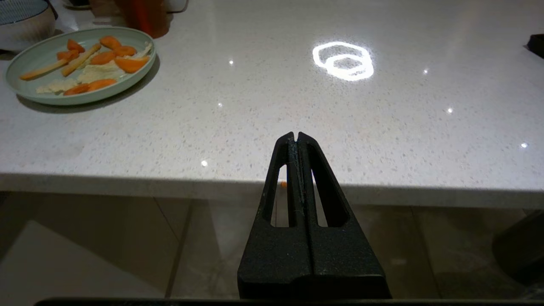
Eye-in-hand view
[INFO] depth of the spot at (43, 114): 368 mm
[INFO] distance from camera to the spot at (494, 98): 396 mm
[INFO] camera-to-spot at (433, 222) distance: 1238 mm
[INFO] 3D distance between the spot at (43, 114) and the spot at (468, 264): 1418 mm
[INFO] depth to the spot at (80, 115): 366 mm
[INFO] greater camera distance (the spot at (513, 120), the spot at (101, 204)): The spot at (101, 204)
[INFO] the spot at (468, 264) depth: 1111 mm
